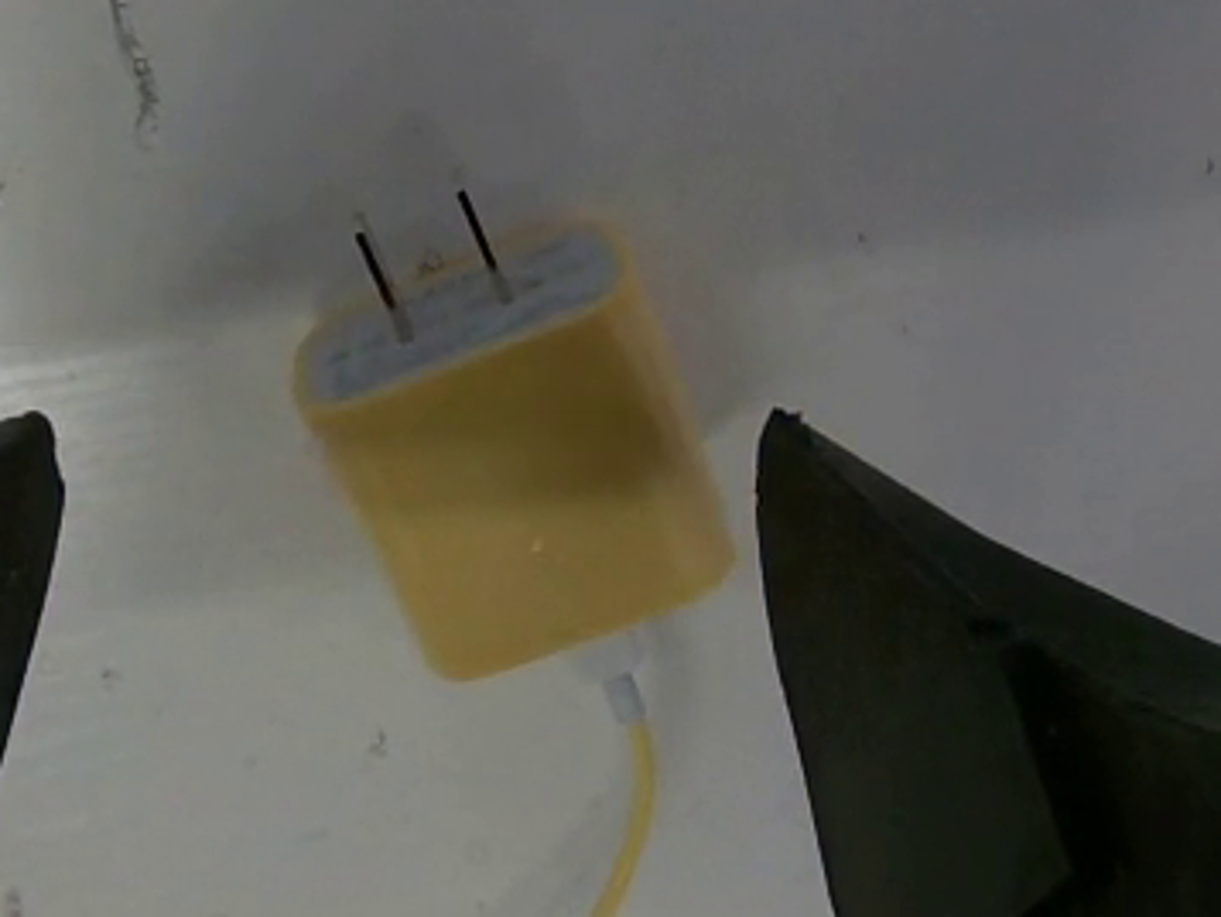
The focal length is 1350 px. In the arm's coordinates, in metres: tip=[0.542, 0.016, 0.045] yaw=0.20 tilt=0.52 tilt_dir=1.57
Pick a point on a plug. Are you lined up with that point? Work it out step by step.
Plug: pixel (501, 422)
Spot straight below the gripper: (399, 446)
Offset right in the image: about 0.012 m
Offset up in the image: about 0.003 m
Image right, in the arm's axes = (cos(yaw), sin(yaw)) = (cos(0.20), sin(0.20)) = (0.980, 0.199)
Image up, in the arm's axes = (-sin(yaw), cos(yaw)) = (-0.199, 0.980)
Move = offset right * image right + offset up * image up = 0.012 * (0.980, 0.199) + 0.003 * (-0.199, 0.980) = (0.011, 0.005) m
Target = tip + move = (0.542, 0.016) + (0.011, 0.005) = (0.553, 0.021) m
Distance to move = sqrt(0.011^2 + 0.005^2) = 0.012 m
Lined up (within 0.02 m)? 0.012 < 0.02, so yes
